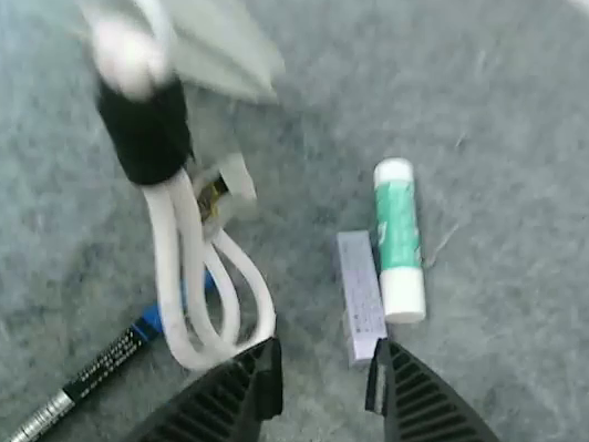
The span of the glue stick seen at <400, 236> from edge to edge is two centimetres.
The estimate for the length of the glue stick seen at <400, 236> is eight centimetres.
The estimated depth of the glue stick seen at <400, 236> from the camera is twenty-three centimetres.
